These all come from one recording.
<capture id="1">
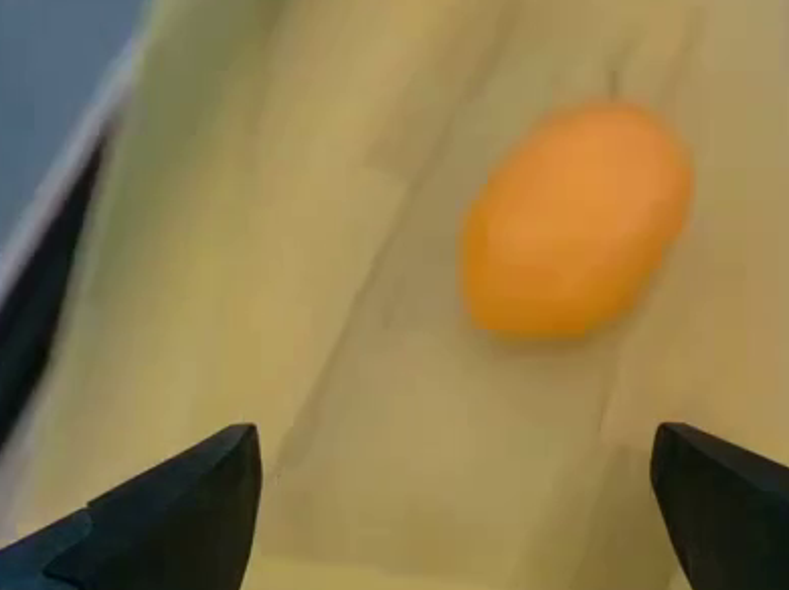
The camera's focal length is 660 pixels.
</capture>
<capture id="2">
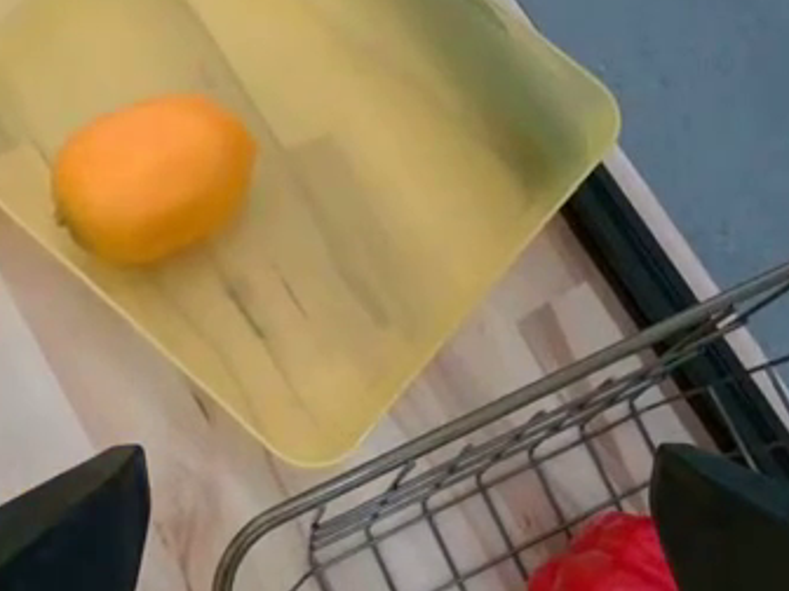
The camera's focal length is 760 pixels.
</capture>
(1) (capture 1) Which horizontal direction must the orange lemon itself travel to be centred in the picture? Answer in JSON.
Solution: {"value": "left"}
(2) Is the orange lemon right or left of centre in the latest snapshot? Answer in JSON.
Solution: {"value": "left"}
